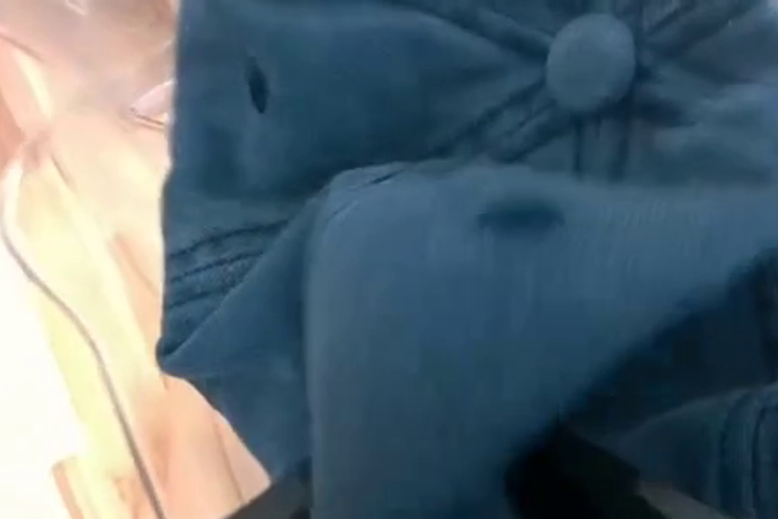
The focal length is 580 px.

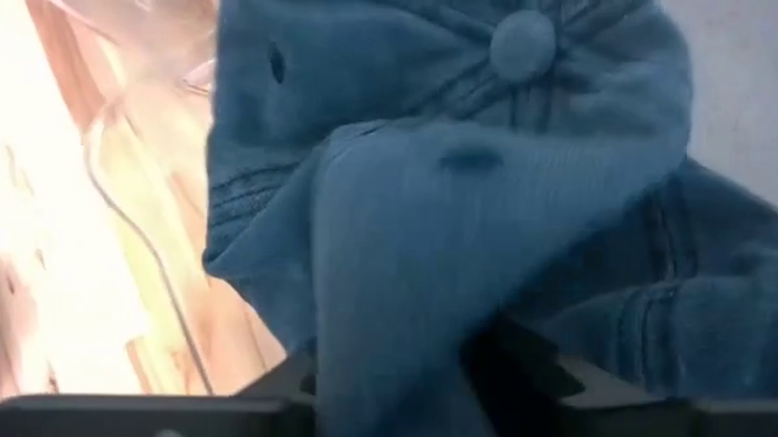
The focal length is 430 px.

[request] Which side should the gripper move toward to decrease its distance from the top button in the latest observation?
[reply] right
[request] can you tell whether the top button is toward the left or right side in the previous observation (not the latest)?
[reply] right
